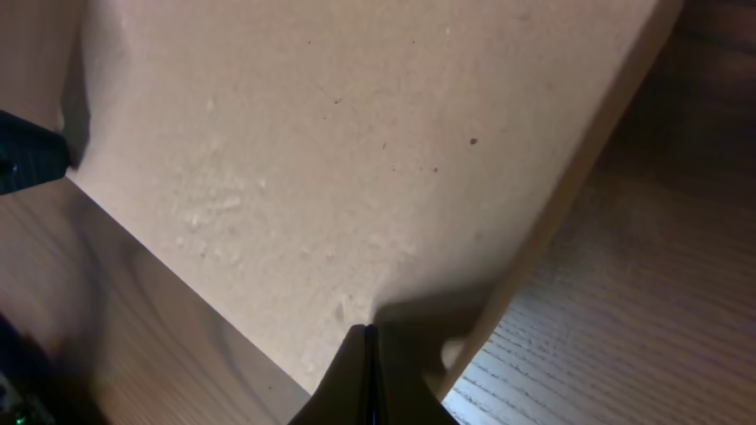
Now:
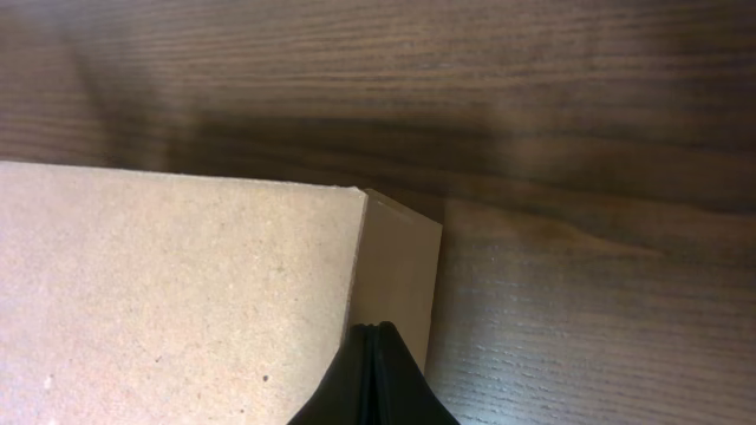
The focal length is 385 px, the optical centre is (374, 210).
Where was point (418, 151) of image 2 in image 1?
out of view
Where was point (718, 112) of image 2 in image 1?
out of view
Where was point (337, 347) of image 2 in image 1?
[577, 86]
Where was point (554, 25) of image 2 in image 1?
out of view
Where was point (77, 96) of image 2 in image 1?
out of view
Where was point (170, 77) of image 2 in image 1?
out of view
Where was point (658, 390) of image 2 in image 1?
out of view
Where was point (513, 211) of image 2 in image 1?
[722, 48]
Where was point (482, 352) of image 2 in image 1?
[619, 204]
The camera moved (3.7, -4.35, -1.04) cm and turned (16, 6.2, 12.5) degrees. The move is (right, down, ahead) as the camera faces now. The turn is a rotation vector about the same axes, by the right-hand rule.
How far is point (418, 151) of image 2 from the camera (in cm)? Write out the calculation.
In image 1: out of view, so can't triangulate
Depth ≈ 20.4 cm
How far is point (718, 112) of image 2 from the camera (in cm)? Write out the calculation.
In image 1: out of view, so can't triangulate
Depth ≈ 15.8 cm
